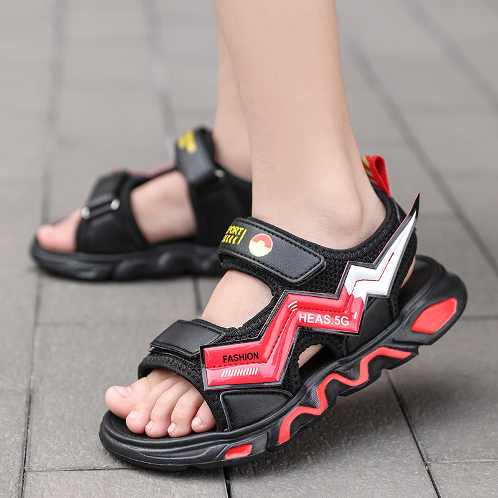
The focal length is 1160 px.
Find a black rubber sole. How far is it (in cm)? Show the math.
Position in the image: (310, 388)
Opposite edges: (139, 465), (465, 299)
Apparent size = sqrt((465 - 139)^2 + (465 - 299)^2) = 366 px
Physical size: about 20.5 cm
Depth = focal length * physical size / apparent size = 1160 * 20.5 / 366 = 65.0 cm
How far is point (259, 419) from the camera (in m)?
0.635
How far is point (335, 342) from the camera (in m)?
0.657
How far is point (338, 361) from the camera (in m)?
0.659
